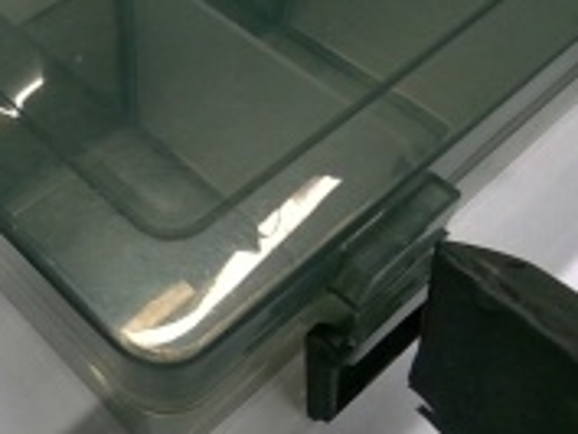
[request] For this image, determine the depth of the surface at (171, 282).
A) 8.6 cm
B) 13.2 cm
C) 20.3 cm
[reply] A
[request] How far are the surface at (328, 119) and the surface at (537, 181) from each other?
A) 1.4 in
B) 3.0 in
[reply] B
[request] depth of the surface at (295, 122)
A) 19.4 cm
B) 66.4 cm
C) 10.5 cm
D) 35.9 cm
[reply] C
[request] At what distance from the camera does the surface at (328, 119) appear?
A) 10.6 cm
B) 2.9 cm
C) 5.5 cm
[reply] A
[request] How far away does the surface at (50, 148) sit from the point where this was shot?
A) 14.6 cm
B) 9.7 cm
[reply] B
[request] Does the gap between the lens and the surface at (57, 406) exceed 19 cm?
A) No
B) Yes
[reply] A
